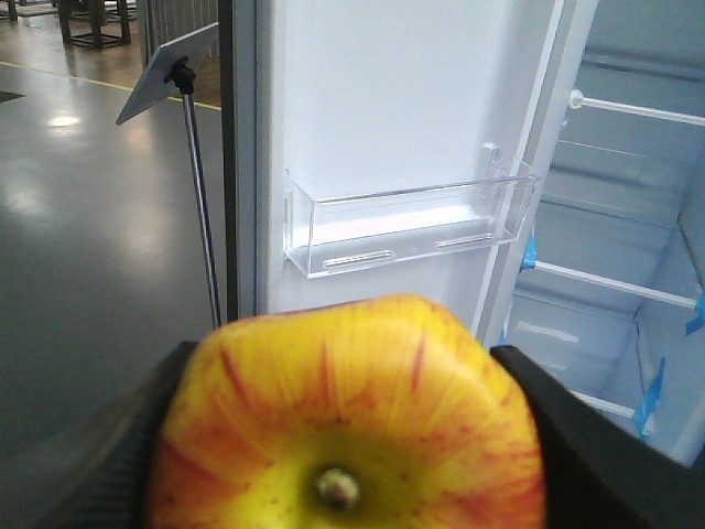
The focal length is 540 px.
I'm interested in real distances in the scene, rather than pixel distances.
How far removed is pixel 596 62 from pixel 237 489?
1.188m

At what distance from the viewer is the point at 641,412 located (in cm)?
102.9

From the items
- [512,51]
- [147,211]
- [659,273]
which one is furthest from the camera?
[147,211]

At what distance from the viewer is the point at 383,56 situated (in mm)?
537

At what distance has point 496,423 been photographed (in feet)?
0.281

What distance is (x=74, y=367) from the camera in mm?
1897

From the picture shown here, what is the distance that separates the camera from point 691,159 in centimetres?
111.6

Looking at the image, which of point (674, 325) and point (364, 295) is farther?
point (674, 325)

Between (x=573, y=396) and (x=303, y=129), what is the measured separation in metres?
0.457

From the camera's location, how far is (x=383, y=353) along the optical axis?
87mm

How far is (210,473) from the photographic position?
8.5 centimetres

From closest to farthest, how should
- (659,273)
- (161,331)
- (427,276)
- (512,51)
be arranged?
(512,51)
(427,276)
(659,273)
(161,331)

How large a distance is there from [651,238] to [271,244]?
3.231 ft

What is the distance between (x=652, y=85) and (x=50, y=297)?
7.215 ft

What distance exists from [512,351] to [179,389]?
0.220 feet

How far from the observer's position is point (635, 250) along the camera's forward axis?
122.4 centimetres

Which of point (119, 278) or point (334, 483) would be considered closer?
point (334, 483)

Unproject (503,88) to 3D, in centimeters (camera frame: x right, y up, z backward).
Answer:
(17.2, 17.6, -61.0)

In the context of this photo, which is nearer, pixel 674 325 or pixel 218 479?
pixel 218 479

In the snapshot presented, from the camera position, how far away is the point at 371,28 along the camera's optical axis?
51.8 cm

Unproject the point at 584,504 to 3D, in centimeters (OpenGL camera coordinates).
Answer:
(3.2, -3.5, -7.5)

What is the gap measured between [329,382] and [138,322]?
2212 mm

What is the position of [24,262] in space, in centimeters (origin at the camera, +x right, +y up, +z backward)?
(-142.2, -7.0, -241.6)
